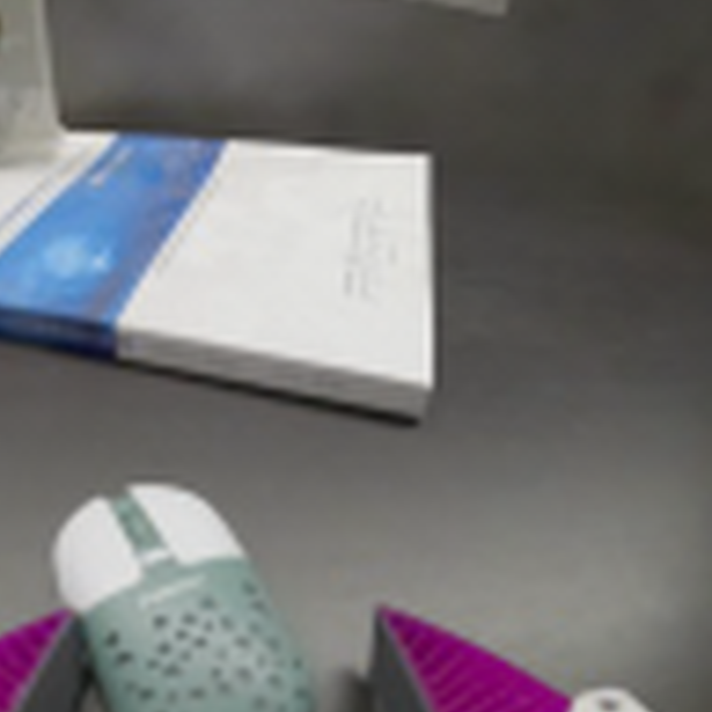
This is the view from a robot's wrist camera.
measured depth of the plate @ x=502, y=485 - Not visible
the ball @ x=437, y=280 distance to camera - Ball not found
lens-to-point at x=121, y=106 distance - 55.4 centimetres
